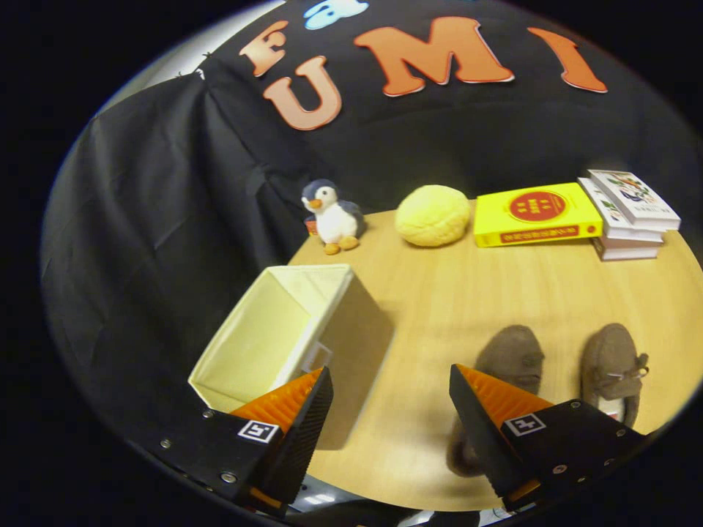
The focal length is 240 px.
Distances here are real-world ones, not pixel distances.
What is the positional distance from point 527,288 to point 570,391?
0.214 m

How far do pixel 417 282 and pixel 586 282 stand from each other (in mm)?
327

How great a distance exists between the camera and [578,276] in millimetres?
273

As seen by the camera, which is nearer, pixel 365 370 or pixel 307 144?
pixel 365 370

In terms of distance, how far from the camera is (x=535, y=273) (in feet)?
1.081

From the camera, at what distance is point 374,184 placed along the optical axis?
82.1cm

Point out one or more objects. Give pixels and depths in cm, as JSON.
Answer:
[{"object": "cream fabric storage box", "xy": [279, 333], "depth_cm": 42.0}, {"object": "yellow book", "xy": [535, 214], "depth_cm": 36.6}, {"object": "penguin plush", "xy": [332, 216], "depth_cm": 63.7}, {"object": "yellow knitted ball", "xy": [433, 215], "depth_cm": 45.7}, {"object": "wooden table", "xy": [535, 293], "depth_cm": 30.4}]

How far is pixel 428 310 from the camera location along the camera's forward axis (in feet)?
1.290

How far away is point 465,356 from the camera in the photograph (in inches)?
11.62

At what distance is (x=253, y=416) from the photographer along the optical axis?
0.081 metres

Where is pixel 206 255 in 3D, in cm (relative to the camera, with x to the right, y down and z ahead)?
(-59.6, -4.5, 86.0)

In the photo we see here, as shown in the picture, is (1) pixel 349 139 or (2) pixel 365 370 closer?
(2) pixel 365 370

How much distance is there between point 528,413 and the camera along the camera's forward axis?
0.060 metres

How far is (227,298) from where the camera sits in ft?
3.005

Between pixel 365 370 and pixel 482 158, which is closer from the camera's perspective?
pixel 365 370

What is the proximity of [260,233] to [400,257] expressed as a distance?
2.362 feet

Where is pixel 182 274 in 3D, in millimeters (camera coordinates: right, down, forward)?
(-659, 39, 764)

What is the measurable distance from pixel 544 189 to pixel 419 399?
566 millimetres
